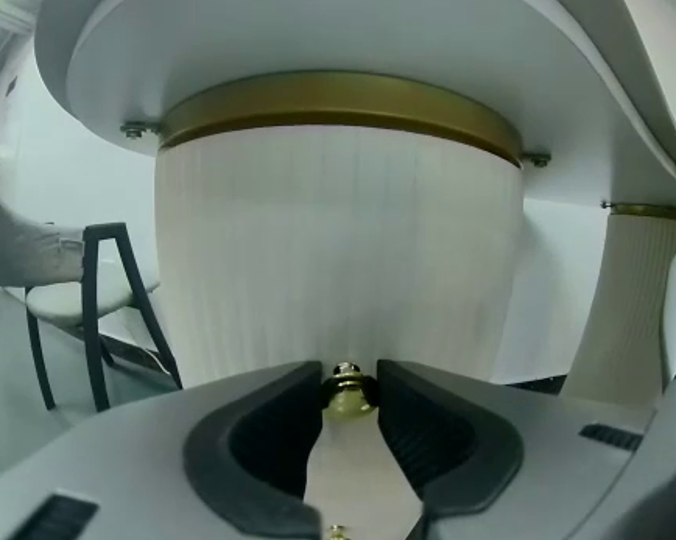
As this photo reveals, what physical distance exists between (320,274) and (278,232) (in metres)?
0.026

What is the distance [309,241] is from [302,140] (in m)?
0.043

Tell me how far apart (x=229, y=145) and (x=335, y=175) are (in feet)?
0.167

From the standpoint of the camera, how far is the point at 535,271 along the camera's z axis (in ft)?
2.040

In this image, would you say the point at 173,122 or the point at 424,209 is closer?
the point at 424,209

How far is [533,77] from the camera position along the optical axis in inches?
2.44

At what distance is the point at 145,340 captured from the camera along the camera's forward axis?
86.0 centimetres

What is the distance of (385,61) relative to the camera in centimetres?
7.5

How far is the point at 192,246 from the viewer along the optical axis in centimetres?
11.0

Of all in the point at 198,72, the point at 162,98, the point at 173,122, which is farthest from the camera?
the point at 173,122

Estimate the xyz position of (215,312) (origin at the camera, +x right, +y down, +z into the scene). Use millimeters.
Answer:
(-66, 24, 121)

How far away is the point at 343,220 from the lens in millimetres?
96

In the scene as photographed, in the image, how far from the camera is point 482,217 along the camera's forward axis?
109 mm

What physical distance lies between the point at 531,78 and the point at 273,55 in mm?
112

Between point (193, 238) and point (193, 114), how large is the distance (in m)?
0.068

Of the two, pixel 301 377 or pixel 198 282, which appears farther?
pixel 198 282

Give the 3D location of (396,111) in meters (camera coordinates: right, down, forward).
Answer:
(0.025, -0.068, 0.086)

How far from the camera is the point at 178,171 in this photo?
119 mm

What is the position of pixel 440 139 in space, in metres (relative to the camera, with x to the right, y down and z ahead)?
(0.047, -0.059, 0.092)

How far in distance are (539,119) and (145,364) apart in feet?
4.487

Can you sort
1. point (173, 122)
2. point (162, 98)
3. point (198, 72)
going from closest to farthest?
point (198, 72), point (162, 98), point (173, 122)

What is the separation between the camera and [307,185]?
0.305 feet
